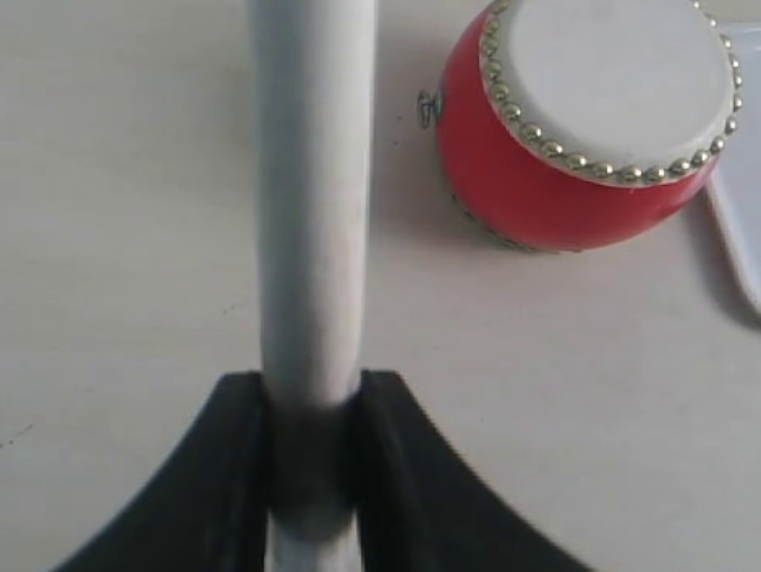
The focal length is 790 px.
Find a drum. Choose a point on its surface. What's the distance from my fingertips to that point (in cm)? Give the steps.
Where the fingertips would meet: pixel (311, 430), depth ≈ 12.0 cm
Drum: pixel (583, 107), depth ≈ 35.4 cm
Forward = object depth − fingertip depth = 35.4 − 12.0 = 23.4 cm
Right of the fingertips ≈ 12.3 cm
Down from the fingertips ≈ -8.1 cm
Straight-line distance = √(forward² + right² + down²) = √(23.4² + 12.3² + (-8.1)²) = 27.6 cm
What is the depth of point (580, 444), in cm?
40.2
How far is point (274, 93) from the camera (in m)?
0.082
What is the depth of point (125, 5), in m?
0.488
